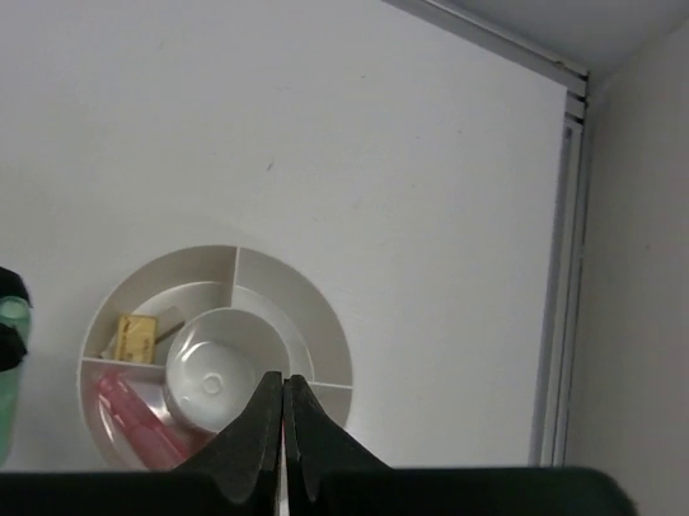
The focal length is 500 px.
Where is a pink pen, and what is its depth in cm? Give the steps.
Position in the image: (153, 441)
Edge pixels: (125, 435), (151, 411)
Apparent size = √((151 − 125)² + (435 − 411)²) = 35 px
True size ≈ 1.8 cm
Depth = focal length × true size / apparent size = 500 × 1.8 / 35 = 25.7 cm
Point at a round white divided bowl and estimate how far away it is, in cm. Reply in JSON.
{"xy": [221, 355], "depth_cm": 33.5}
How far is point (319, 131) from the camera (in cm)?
42.7
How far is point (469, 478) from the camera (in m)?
0.034
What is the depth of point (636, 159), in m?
0.489
